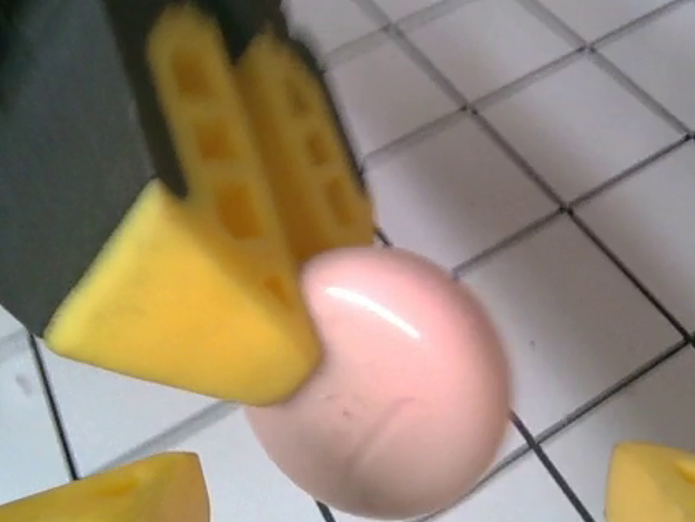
The spot at pixel (25, 436) nearer to the lens than the spot at pixel (145, 366)? no
Guess how far the spot at pixel (512, 325) is from the lens. Estimated at 34.4 cm.
Calculate the distance from the spot at pixel (145, 366) to the spot at pixel (376, 376). Around 3.5 cm, point to point.
Tell me the distance from the viewpoint to the spot at pixel (323, 519). It's roughly 30.7 cm from the lens.
What's the camera depth reading for the spot at pixel (449, 14)? The spot at pixel (449, 14) sits about 48.1 cm away.
What's the camera depth reading for the spot at pixel (376, 376)? The spot at pixel (376, 376) sits about 10.2 cm away.
how far apart the spot at pixel (449, 14) and the spot at pixel (486, 268) Somewhere around 22.2 cm.
Range to the spot at pixel (486, 268)? Close to 36.4 cm.
